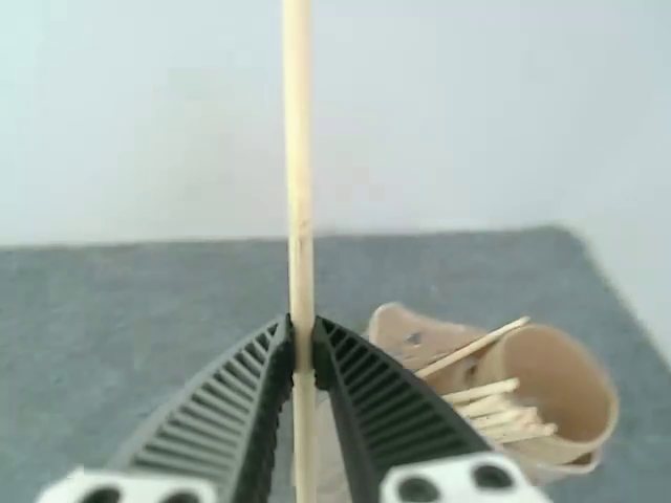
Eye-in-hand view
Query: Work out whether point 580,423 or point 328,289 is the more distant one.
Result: point 328,289
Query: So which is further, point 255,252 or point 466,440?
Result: point 255,252
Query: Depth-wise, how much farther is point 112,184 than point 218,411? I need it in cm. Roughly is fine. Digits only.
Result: 31
